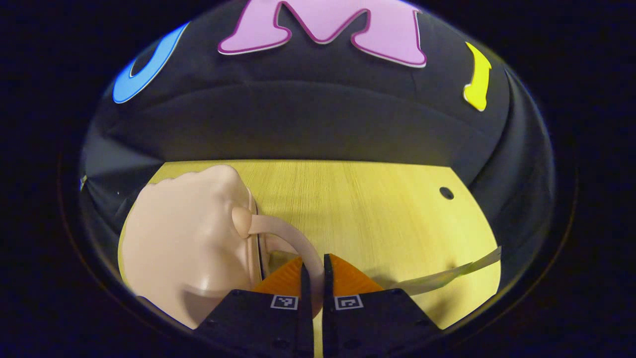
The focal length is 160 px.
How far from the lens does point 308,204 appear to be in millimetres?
290

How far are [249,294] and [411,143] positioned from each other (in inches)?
16.80

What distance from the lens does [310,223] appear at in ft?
0.847

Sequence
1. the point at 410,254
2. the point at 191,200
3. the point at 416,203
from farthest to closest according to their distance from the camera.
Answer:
the point at 416,203
the point at 410,254
the point at 191,200

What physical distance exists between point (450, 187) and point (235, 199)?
51.5 cm

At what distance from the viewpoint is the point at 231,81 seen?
0.188m

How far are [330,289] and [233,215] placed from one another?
100 millimetres

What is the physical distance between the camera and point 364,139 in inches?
13.05

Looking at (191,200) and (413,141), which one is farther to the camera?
(413,141)

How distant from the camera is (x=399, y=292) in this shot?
0.203 ft

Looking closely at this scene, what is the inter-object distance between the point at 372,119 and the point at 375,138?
0.057 meters

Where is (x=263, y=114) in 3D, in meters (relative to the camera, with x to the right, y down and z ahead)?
(-0.109, -0.145, 0.265)

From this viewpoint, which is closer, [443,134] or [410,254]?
[410,254]

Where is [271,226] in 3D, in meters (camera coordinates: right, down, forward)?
(-0.042, 0.042, 0.126)

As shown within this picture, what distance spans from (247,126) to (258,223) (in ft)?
0.819

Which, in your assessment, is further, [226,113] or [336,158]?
[336,158]

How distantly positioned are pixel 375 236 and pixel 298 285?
0.194 meters

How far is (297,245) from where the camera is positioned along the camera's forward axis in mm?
119

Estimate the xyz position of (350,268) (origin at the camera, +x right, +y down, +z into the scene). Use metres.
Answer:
(0.022, 0.077, 0.109)

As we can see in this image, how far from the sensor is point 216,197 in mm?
118

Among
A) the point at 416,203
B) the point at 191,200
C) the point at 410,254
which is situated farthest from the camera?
the point at 416,203

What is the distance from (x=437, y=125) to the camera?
291 millimetres

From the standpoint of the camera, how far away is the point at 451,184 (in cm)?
37.2
